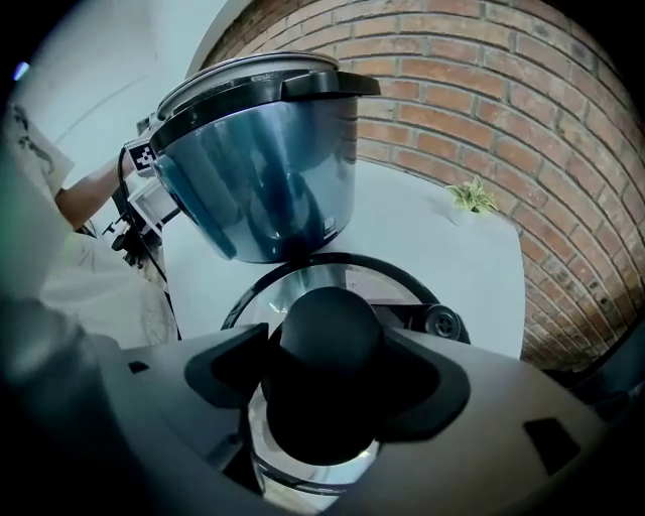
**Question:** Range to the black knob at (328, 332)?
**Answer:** 8.7 cm

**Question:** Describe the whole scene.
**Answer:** A white table stands near a curved-looking brick wall, holding a shiny pot with a black rim and a small green plant. A round clear lid with black fittings is close to the camera, between the parts of a gripper. On the left, a person in light clothing is partly visible with an arm near some equipment and a black cable.

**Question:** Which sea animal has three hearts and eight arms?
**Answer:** An octopus

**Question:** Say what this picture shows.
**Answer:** A wide-angle view from a gripper shows a shiny blue-grey pot with a black rim on a white table, with a round glass lid in front of it.

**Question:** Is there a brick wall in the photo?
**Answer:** Yes, there is a brick wall in the background.

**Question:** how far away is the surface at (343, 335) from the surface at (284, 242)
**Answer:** 10.9 cm

